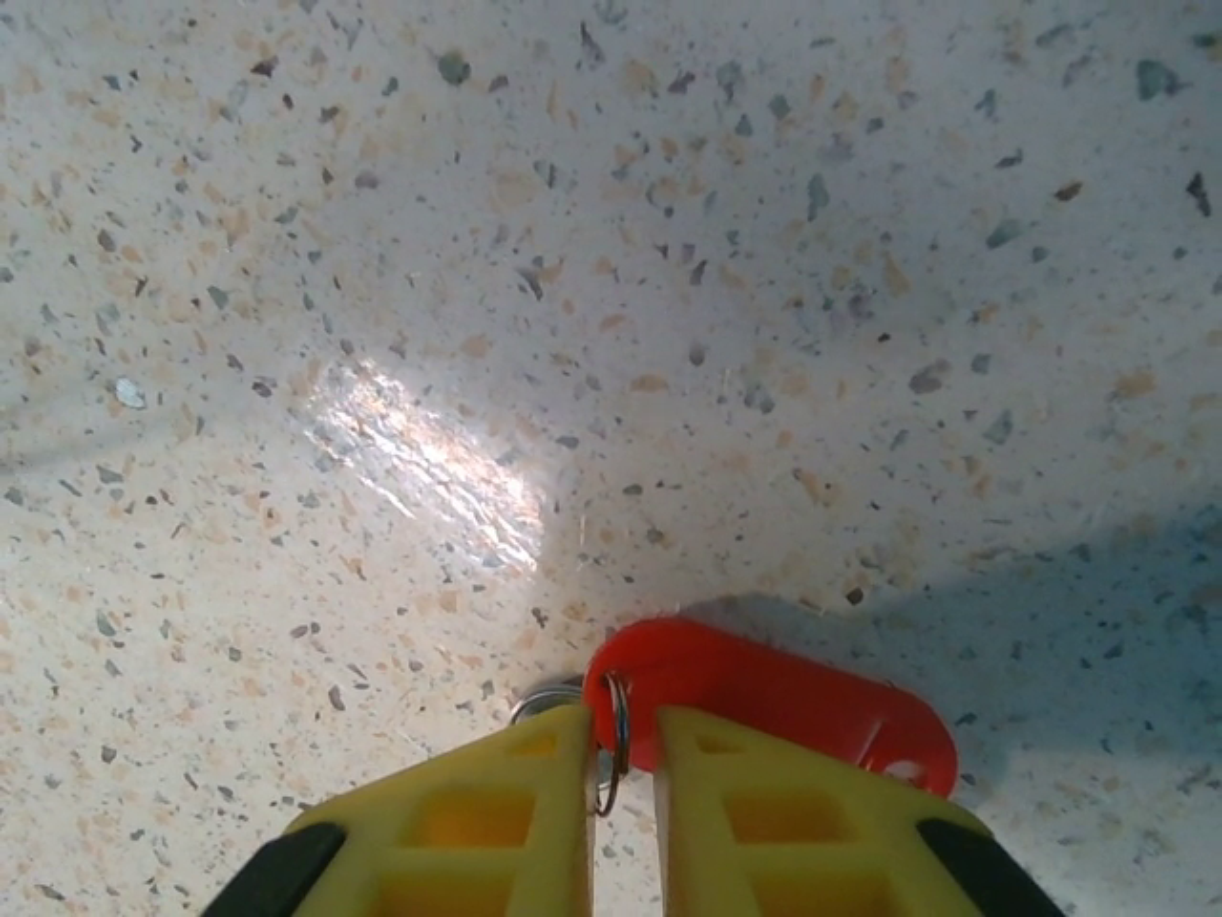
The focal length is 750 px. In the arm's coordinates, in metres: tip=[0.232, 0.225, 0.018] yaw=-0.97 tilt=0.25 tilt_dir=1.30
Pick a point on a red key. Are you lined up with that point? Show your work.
Red key: pixel (764, 700)
Where the gripper would land: (627, 732)
Offset right in the picture ≈ 0.017 m
Offset up in the picture ≈ 0.005 m
Picture right, in the arm's axes = (cos(yaw), sin(yaw)) = (cos(-0.97), sin(-0.97)) = (0.565, -0.825)
Picture up, in the arm's axes = (-sin(yaw), cos(yaw)) = (0.825, 0.565)
Move = offset right × picture right + offset up × picture up = 0.017 × (0.565, -0.825) + 0.005 × (0.825, 0.565) = (0.014, -0.011) m
New position = tip + move = (0.232, 0.225) + (0.014, -0.011) = (0.246, 0.214) m
Length of the move = √(0.014² + (-0.011)²) = 0.018 m
Lined up (within 0.02 m)? 0.018 < 0.02, so yes
